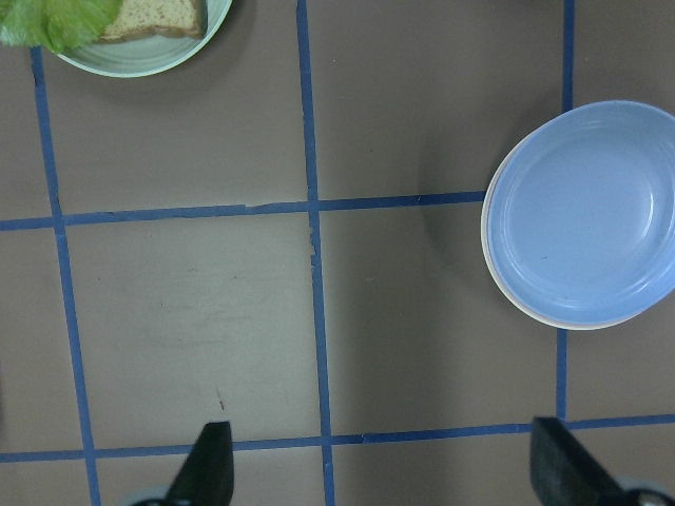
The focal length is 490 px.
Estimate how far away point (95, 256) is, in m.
0.48
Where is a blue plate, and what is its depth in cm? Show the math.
Location: (580, 206)
Edge pixels: (578, 108), (578, 328)
Apparent size = 328 - 108 = 220 px
True size: about 20.4 cm
Distance from the camera = focal length * true size / apparent size = 490 * 20.4 / 220 = 45.4 cm
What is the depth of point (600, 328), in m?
0.47
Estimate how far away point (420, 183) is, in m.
0.47
